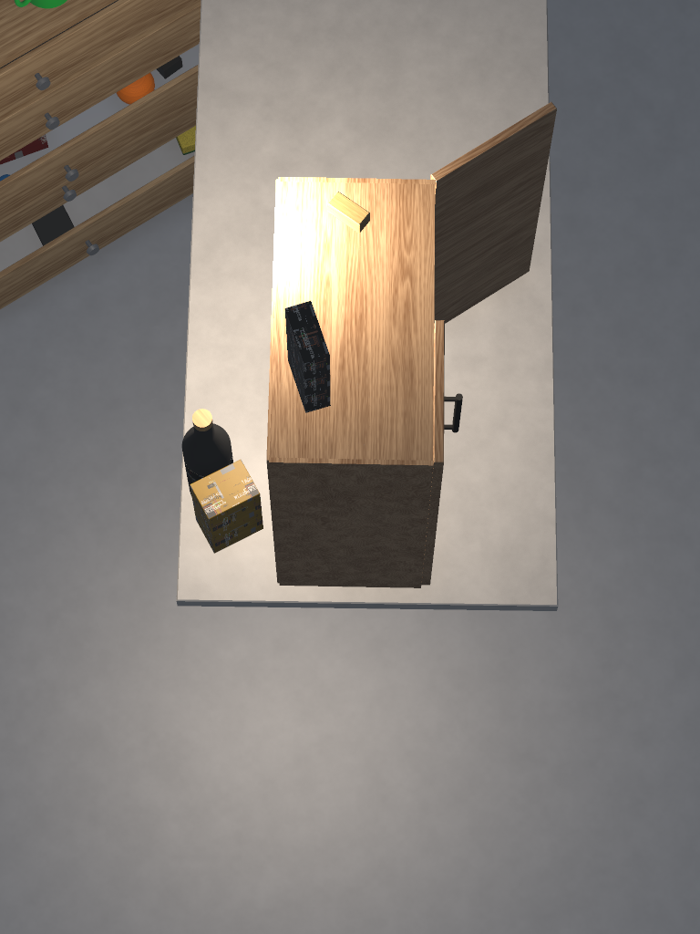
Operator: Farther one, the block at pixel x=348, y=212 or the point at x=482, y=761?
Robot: point at x=482, y=761
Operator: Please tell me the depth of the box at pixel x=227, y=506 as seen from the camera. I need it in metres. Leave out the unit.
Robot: 3.64
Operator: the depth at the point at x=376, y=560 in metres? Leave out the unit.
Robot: 3.64
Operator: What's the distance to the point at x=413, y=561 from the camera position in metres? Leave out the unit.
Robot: 3.64
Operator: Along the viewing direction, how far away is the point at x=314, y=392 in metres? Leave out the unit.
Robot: 3.21
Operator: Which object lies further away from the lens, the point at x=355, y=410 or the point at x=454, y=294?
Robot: point at x=454, y=294
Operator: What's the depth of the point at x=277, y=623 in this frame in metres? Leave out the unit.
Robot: 4.66
